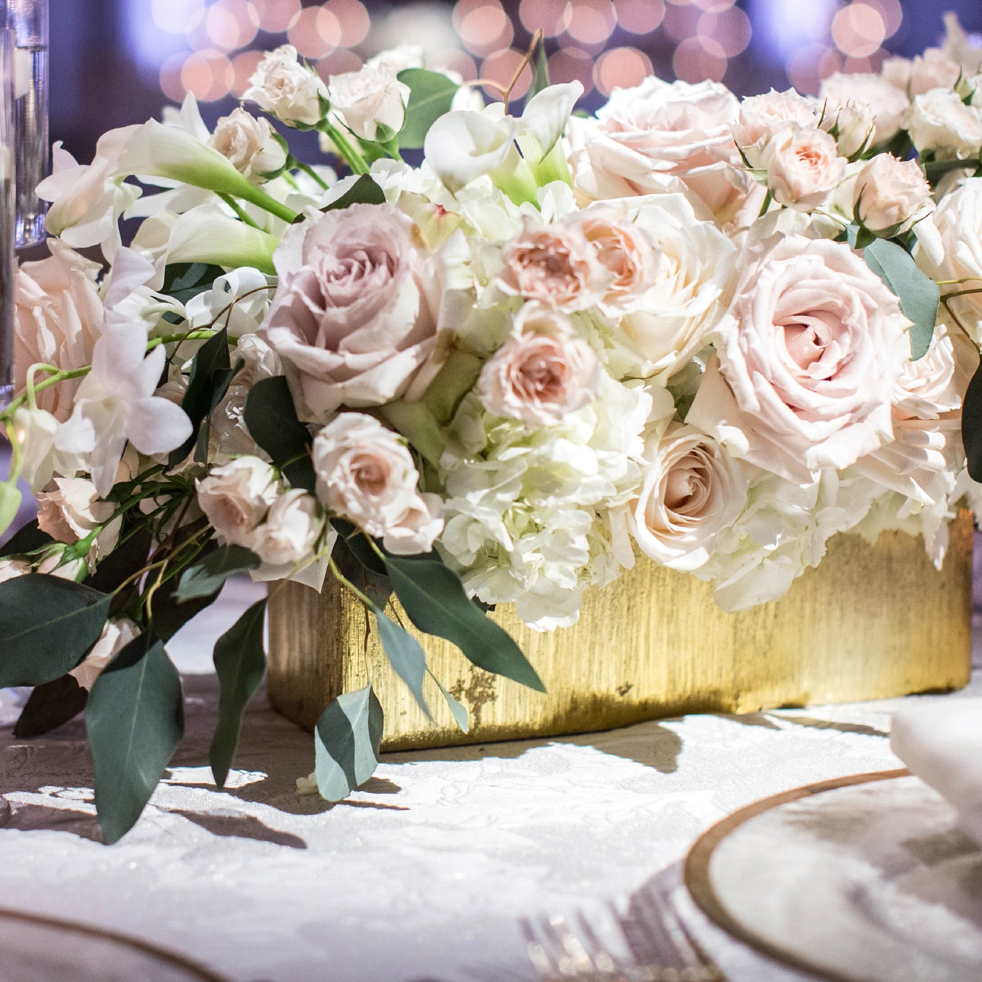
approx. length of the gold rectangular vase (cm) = 30.5
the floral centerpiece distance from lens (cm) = 103.4
